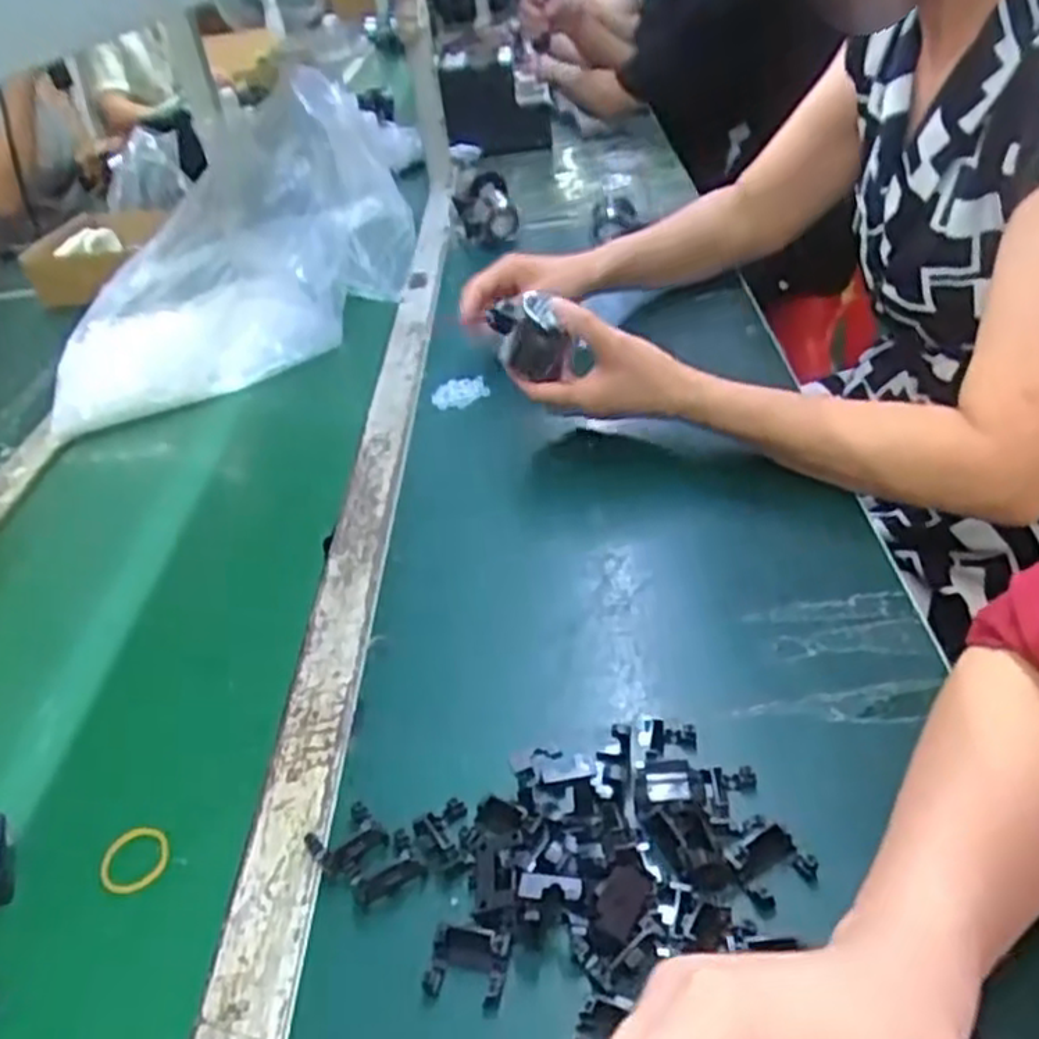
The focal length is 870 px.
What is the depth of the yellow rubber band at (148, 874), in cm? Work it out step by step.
Endpoints: (101, 861), (169, 860)
Real size ~ 3.6 cm
Apparent size = sqrt((169 - 101)**2 + (861 - 860)**2) = 68 px
Distance from the camera = focal length * real size / apparent size = 870 * 3.6 / 68 = 46.1 cm
